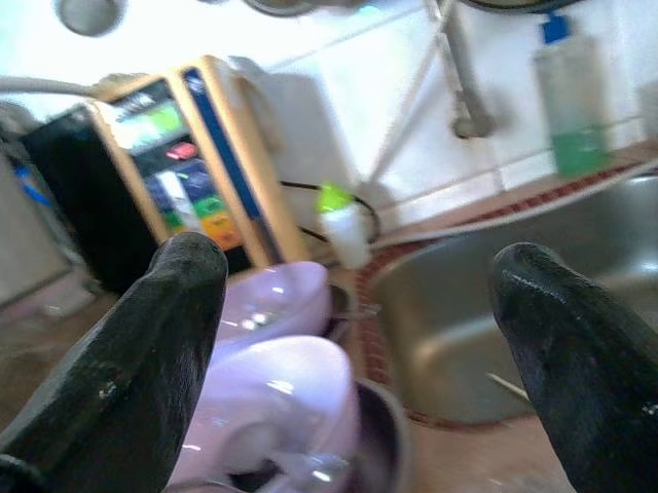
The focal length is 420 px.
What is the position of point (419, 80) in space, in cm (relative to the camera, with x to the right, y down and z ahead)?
(11.9, -22.2, 55.7)

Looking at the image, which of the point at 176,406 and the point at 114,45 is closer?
the point at 176,406

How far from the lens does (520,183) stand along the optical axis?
59.7cm

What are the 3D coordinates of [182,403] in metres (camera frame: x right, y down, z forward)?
(-0.028, 0.029, 0.076)

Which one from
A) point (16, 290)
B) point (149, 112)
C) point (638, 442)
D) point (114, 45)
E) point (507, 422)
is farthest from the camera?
point (114, 45)

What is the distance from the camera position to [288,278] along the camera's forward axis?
1.390 feet

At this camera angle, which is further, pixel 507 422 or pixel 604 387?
pixel 507 422

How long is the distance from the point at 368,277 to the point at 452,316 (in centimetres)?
13.7

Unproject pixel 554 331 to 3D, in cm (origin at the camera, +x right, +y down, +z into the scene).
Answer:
(4.0, 1.6, 7.4)

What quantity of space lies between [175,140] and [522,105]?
1.494 feet

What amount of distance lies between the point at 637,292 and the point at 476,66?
355mm

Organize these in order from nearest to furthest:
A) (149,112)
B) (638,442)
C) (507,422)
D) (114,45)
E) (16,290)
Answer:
(638,442) → (507,422) → (16,290) → (149,112) → (114,45)

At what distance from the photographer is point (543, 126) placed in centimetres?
57.6

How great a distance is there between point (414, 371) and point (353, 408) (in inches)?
12.08

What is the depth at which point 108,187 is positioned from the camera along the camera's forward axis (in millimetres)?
435

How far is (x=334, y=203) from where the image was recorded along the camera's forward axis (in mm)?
499

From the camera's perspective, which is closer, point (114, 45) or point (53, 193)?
point (53, 193)

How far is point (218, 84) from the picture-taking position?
0.41m

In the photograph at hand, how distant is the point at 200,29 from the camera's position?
541 mm

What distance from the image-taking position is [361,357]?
13.40 inches

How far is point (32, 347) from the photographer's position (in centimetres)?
33.5

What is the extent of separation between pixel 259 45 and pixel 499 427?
52.1 centimetres

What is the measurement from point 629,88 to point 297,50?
17.94 inches
